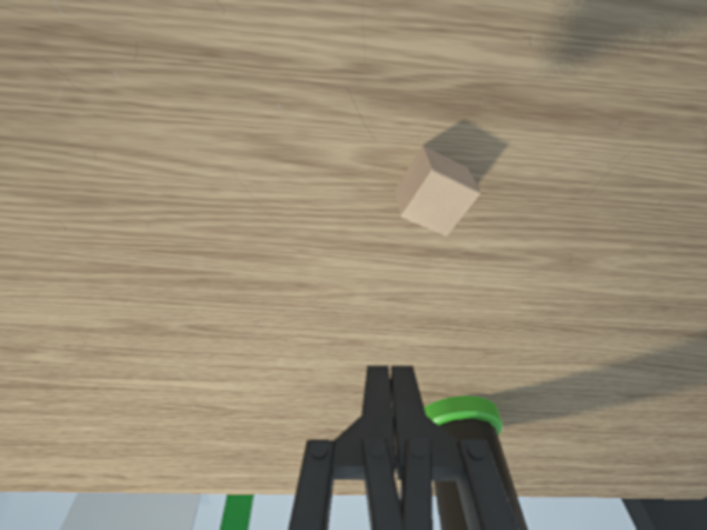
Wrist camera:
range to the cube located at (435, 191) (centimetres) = 19.5
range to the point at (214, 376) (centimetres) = 35.2
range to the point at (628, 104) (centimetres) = 19.9
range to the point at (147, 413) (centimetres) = 39.3
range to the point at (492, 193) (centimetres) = 23.2
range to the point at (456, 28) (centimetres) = 17.5
